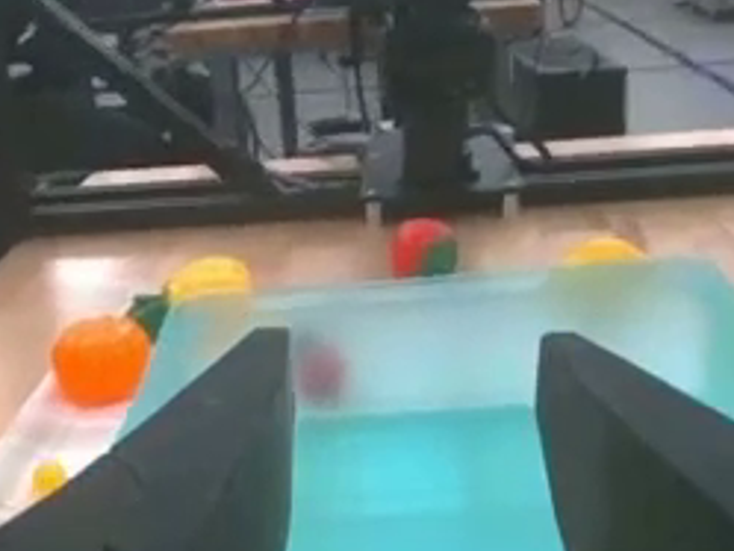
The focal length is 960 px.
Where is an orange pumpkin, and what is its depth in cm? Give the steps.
Pixel: (98, 352)
Endpoints: (100, 316), (100, 405)
Span in pixels = 405 - 316 = 89 px
Actual span ~ 4.6 cm
Distance = focal length * actual span / span in pixels = 960 * 4.6 / 89 = 49.6 cm
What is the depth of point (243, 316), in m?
0.47
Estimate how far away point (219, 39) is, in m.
2.01
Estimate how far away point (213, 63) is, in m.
2.13
